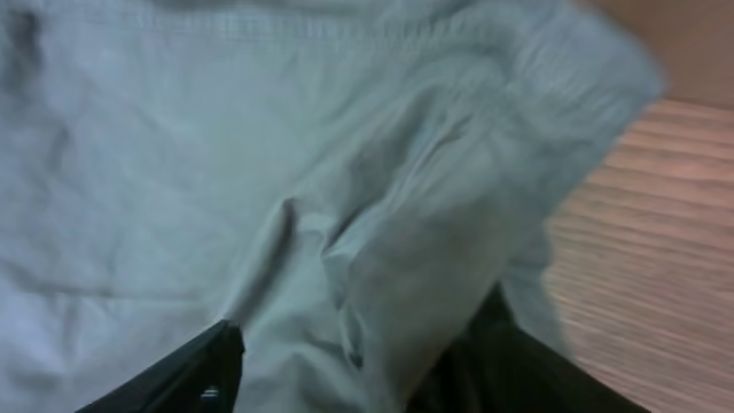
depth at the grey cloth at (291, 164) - 8.0 in
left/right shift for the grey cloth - left by 1.6 in
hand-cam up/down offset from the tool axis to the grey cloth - up by 0.3 in
